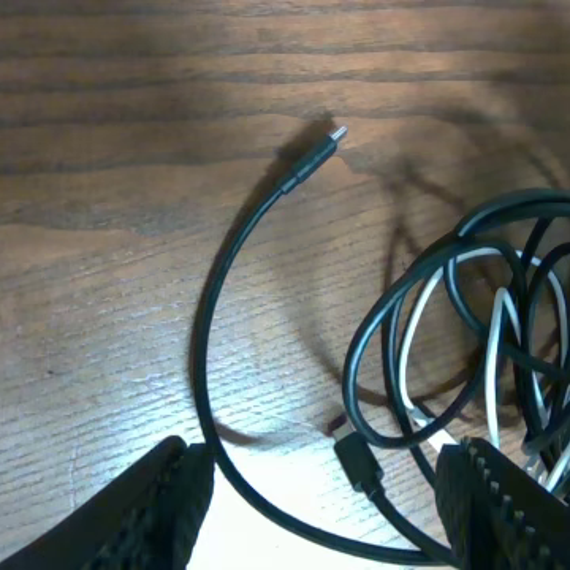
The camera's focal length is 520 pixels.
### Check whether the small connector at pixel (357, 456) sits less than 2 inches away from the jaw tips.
nope

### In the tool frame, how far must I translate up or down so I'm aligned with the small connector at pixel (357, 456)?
2.9 inches down

